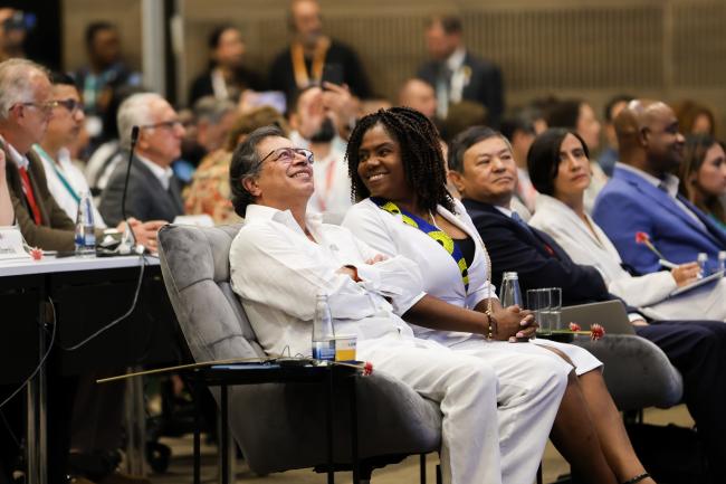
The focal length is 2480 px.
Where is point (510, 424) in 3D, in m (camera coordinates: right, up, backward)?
(0.45, -0.56, -7.58)

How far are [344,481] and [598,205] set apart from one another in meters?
1.96

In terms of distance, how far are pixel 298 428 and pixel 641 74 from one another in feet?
44.4

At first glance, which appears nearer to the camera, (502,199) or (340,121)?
(502,199)

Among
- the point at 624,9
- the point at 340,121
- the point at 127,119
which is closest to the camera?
the point at 127,119

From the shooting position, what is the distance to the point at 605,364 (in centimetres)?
923

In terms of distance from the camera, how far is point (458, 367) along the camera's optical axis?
7.40m

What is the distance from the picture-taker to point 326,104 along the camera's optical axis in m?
14.0

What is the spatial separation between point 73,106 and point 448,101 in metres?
7.12

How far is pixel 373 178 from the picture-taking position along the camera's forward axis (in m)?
8.58

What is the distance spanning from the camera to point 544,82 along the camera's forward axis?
20838mm

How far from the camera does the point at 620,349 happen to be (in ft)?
30.4

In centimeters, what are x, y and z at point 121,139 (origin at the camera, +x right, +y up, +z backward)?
(-121, 51, -1239)

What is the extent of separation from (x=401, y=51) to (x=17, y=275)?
13043mm

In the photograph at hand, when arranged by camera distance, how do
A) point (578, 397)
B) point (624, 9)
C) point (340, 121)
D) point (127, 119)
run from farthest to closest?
1. point (624, 9)
2. point (340, 121)
3. point (127, 119)
4. point (578, 397)

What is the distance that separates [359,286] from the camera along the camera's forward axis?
783cm

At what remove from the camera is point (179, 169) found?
52.0 ft

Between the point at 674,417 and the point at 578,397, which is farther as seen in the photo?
the point at 674,417

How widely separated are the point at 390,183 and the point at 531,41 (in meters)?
12.4

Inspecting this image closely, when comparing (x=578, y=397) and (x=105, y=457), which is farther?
(x=105, y=457)

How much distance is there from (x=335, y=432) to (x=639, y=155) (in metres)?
4.55

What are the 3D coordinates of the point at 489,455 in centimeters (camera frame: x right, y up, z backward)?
(37, -63, -732)

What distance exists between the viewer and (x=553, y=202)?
10.5 m
